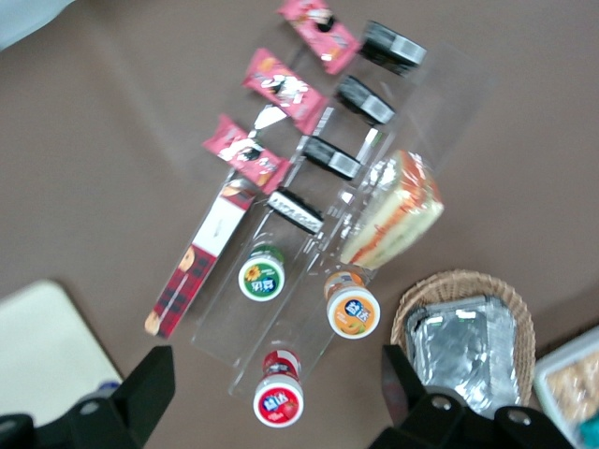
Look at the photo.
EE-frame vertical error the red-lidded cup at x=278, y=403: down by 17 centimeters
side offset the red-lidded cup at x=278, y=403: left by 2 centimeters
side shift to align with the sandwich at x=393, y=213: right by 10 centimeters
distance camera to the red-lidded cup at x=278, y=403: 39 centimeters
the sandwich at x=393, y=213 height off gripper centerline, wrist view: up by 4 centimeters
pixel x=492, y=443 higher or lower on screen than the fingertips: lower
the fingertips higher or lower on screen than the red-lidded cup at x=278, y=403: higher
